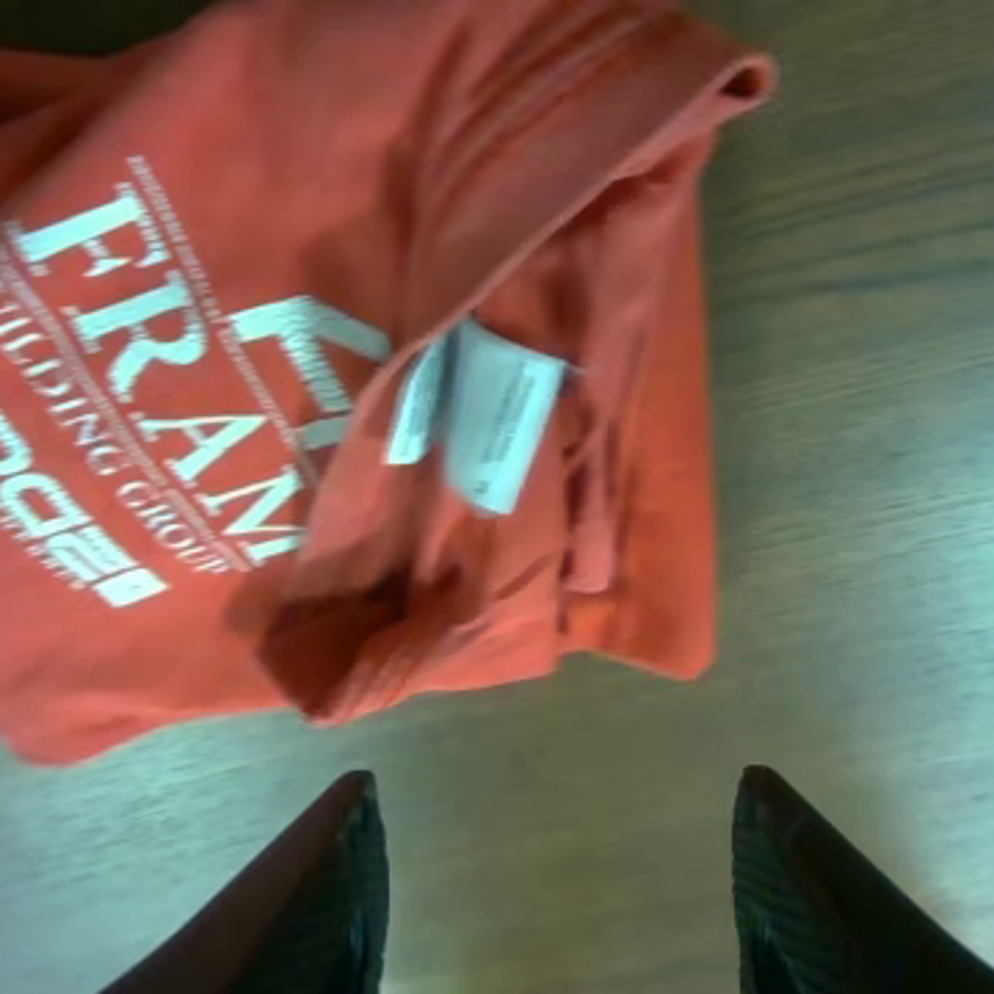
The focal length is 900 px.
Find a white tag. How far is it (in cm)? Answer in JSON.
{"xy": [503, 376], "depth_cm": 17.5}
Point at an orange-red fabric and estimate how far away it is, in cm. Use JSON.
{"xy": [81, 280], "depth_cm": 17.1}
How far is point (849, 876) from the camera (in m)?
0.07
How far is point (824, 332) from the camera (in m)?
0.24
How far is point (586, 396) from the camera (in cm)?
19.6
